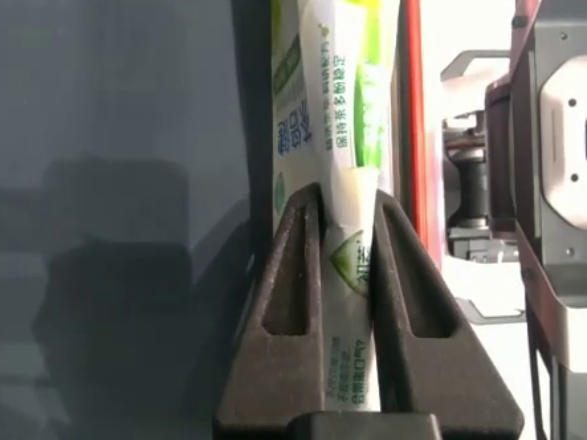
What is the distance between the camera and the point at (534, 219)?
Answer: I'd say 14.2 inches.
The point at (53, 379) — depth?
Answer: It's about 6.0 inches away.
Give me the range from the camera to the point at (232, 130).
Answer: It's roughly 6.3 inches from the lens.
If I'm looking through this camera, how far away is the point at (68, 284)?
Answer: 6.0 inches, roughly.
What is the depth value of the point at (221, 310)?
Answer: The point at (221, 310) sits about 6.3 inches away.
